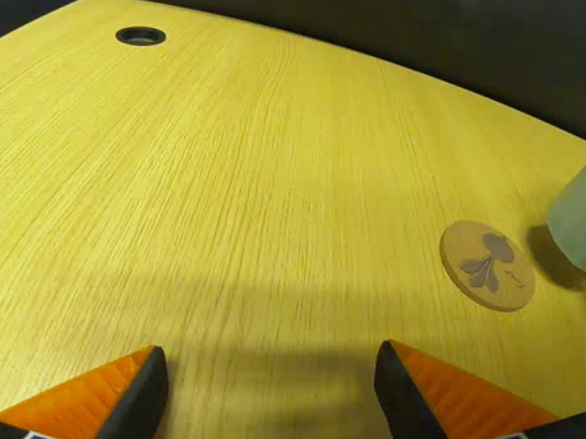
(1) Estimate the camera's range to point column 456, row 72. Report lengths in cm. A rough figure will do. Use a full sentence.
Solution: The estimated depth of point column 456, row 72 from the camera is 52 cm.
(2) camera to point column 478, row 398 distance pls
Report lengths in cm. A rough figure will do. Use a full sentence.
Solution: Seen from the camera, point column 478, row 398 lies at a depth of 11 cm.
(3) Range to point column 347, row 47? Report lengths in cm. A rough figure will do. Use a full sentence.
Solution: Point column 347, row 47 appears at a camera distance of 51 cm.
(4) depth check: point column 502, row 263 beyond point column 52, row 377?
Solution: yes
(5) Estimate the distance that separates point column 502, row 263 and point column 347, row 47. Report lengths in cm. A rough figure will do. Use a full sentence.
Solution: The distance separating point column 502, row 263 and point column 347, row 47 is roughly 39 cm.
